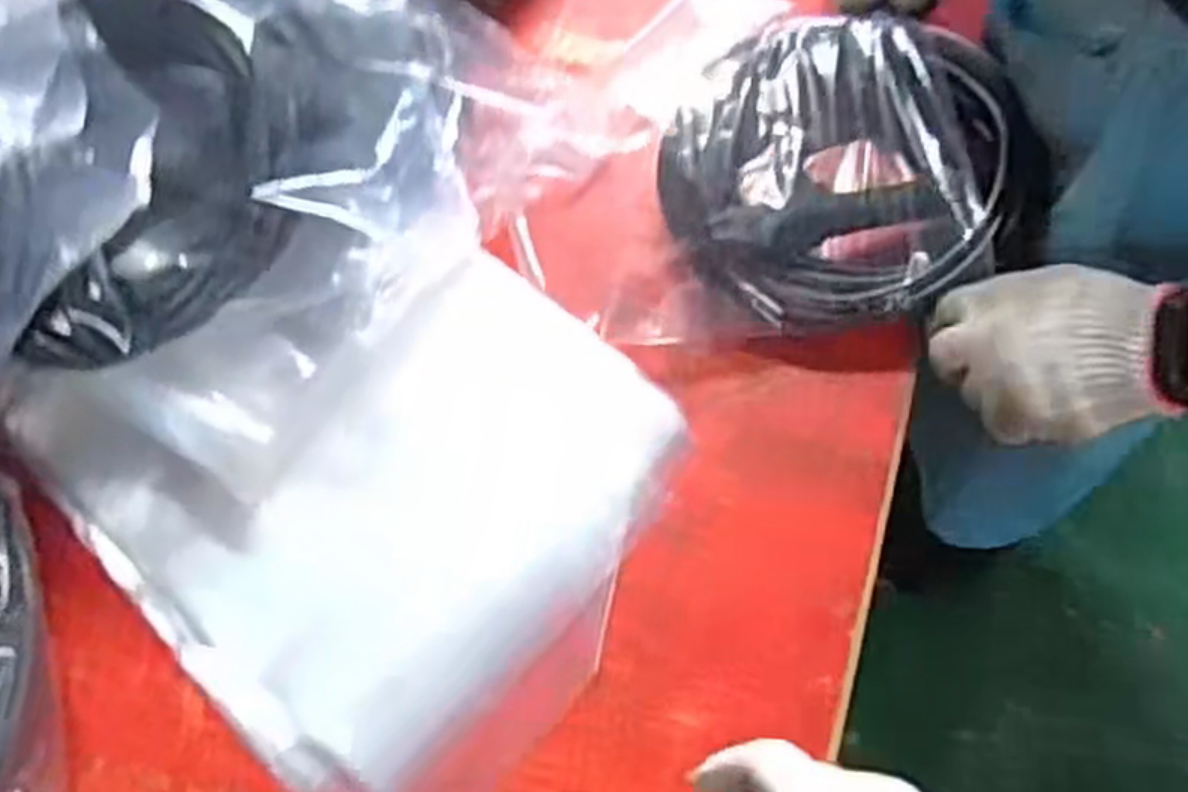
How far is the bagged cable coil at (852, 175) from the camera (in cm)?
73.3
